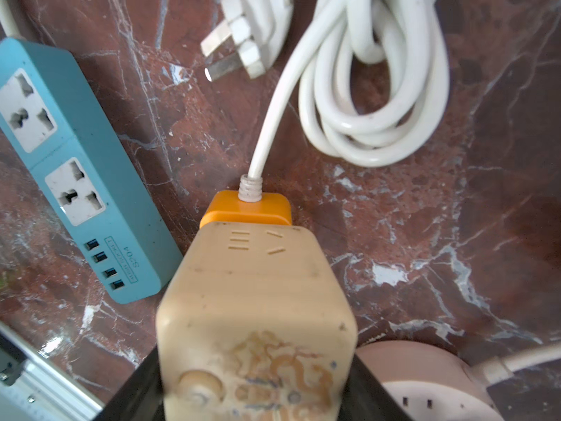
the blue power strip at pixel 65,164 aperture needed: 57 mm.
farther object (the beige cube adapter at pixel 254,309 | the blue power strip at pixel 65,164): The blue power strip.
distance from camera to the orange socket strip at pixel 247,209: 117 mm.
